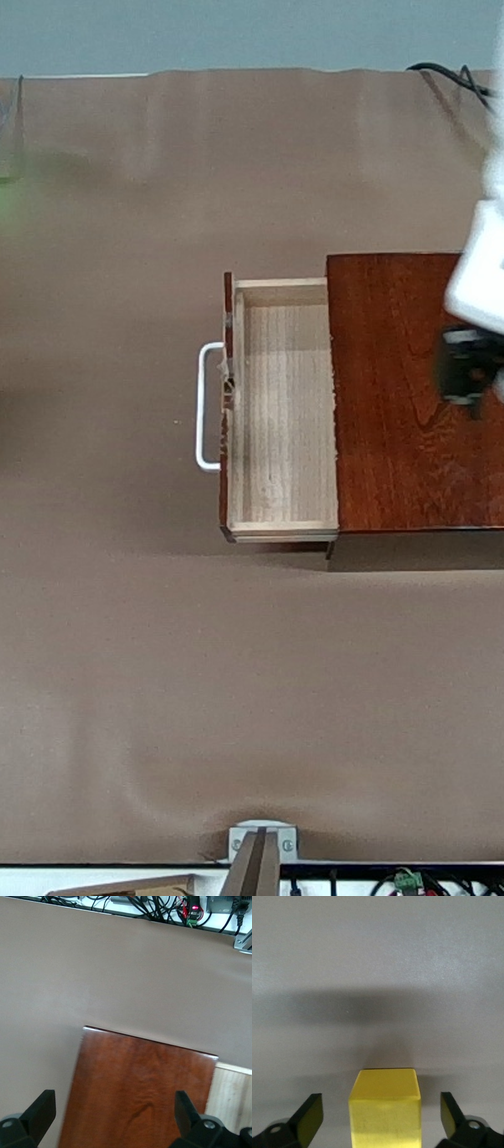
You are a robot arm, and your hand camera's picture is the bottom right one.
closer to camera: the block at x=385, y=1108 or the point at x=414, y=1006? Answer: block at x=385, y=1108
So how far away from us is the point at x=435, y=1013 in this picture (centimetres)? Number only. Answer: 16.8
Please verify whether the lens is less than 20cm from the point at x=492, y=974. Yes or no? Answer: yes
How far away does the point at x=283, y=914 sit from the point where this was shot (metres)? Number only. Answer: 0.166
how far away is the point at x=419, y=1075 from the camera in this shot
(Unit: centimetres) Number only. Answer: 18.0
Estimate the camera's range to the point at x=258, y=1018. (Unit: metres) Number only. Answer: 0.184
